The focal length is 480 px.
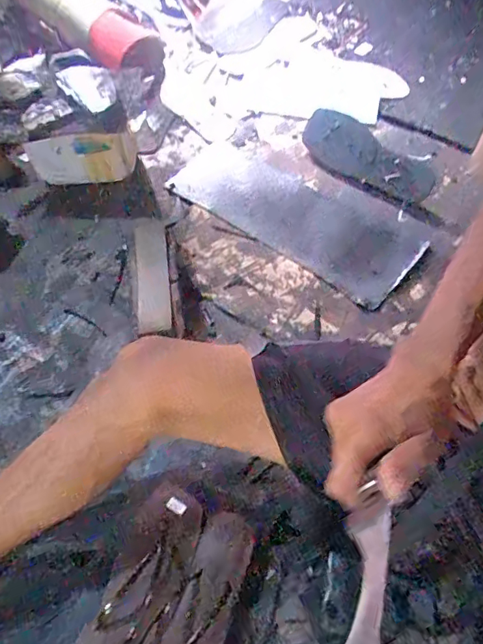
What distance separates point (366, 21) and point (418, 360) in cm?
97.3

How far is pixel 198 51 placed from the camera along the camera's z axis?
105.5cm

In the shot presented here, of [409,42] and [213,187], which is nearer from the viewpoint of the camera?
[213,187]

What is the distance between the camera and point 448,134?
928 millimetres

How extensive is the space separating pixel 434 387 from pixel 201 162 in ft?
2.269

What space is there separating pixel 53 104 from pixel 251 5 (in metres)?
0.567

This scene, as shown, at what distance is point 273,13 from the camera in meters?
1.090

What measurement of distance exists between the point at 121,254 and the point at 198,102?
0.387 metres

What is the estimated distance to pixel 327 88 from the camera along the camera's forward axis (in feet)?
3.204

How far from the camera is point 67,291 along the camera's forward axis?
82.0 centimetres

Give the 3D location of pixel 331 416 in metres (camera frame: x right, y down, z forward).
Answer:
(0.074, 0.077, 0.395)

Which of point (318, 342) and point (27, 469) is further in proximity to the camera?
point (318, 342)

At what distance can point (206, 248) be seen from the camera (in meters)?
0.837

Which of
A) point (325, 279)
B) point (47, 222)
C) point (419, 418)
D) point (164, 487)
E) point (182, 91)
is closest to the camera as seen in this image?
point (419, 418)

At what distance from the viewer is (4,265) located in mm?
870

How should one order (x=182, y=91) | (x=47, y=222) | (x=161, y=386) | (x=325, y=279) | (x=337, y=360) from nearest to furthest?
(x=161, y=386) → (x=337, y=360) → (x=325, y=279) → (x=47, y=222) → (x=182, y=91)

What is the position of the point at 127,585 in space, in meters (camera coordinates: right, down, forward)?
(-0.136, 0.315, 0.578)

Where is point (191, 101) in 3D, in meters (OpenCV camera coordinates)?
(-0.104, -0.453, 0.995)

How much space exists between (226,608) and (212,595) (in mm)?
22

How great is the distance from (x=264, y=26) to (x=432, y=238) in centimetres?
64.0

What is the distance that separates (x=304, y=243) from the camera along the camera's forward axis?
2.743ft

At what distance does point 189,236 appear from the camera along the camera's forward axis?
84.1 centimetres

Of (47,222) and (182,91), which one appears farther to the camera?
(182,91)
